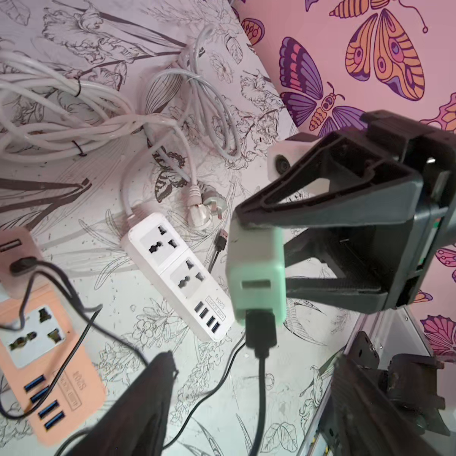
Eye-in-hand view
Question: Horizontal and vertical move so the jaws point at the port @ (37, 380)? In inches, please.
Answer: 6.7 inches left, 4.2 inches down

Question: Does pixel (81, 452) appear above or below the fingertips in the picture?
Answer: below

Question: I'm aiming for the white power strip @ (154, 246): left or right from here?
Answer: left

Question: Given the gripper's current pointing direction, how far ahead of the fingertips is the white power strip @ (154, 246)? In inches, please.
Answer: roughly 7.2 inches

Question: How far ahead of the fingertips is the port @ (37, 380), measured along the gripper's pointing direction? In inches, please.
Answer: roughly 2.6 inches

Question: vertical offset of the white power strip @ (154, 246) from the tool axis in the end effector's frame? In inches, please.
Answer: 2.5 inches down

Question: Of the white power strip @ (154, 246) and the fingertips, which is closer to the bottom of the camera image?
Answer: the fingertips

